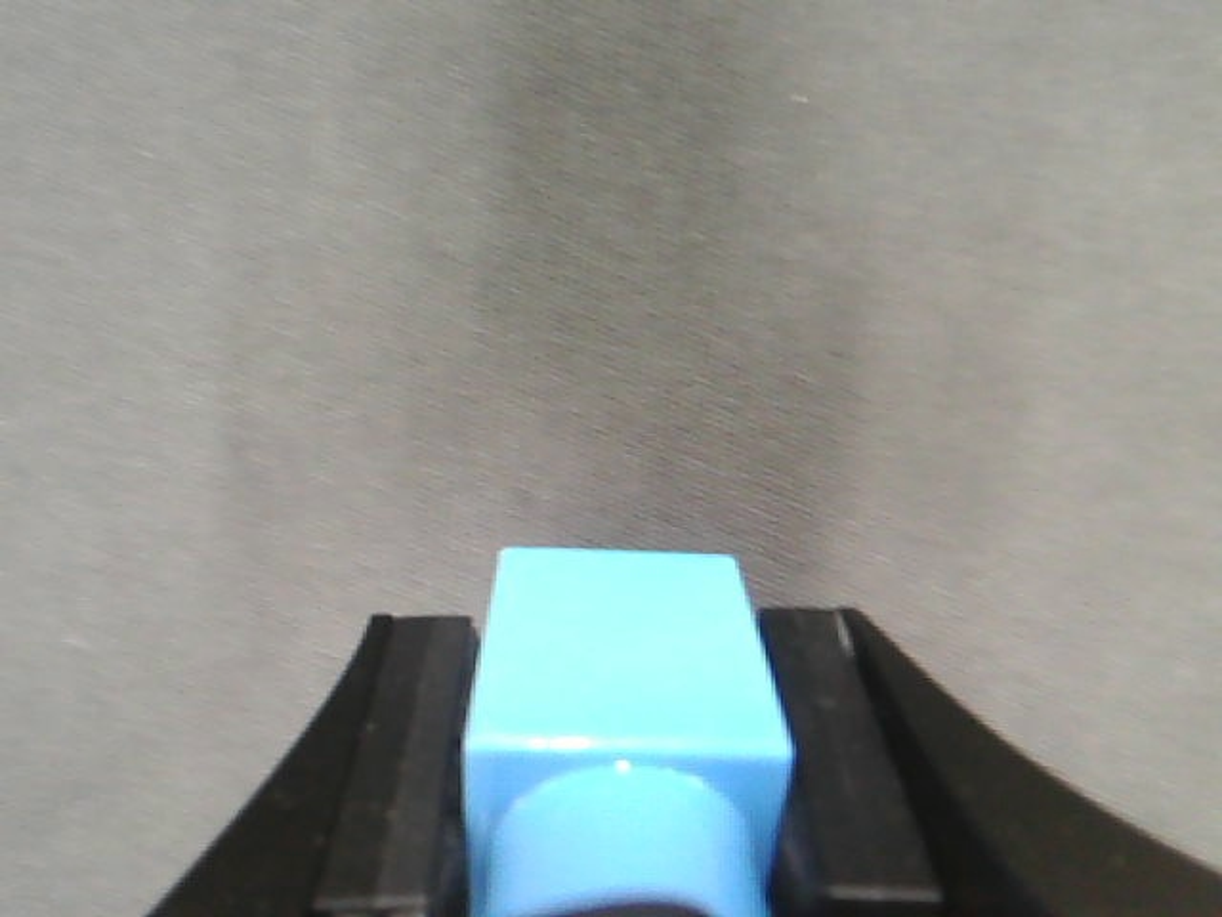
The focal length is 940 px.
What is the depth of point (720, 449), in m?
0.20
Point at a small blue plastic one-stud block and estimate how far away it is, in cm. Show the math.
Pixel: (631, 749)
Edge pixels: (466, 732), (787, 732)
Size in pixels = 787 - 466 = 321 px
Physical size ~ 2.8 cm
Distance from the camera = focal length * physical size / size in pixels = 940 * 2.8 / 321 = 8.2 cm
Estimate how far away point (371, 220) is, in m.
0.20
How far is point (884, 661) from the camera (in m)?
0.10
